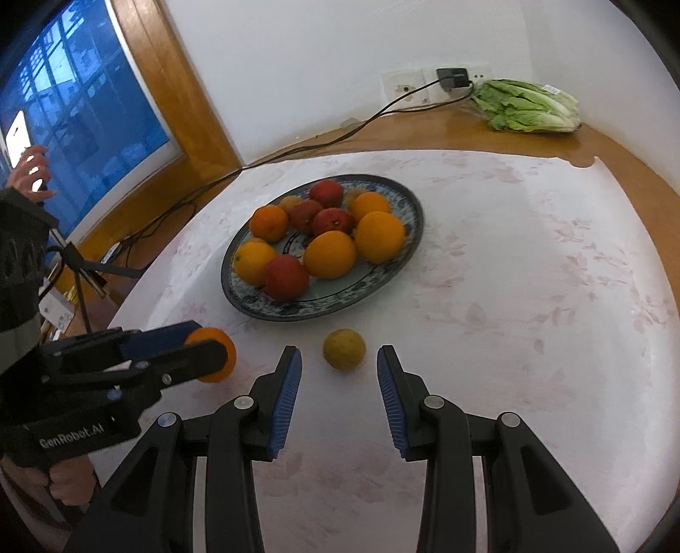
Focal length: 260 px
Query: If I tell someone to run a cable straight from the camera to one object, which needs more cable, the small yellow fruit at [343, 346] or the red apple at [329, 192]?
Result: The red apple.
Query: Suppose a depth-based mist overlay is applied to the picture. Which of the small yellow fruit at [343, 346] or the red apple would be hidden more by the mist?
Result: The red apple.
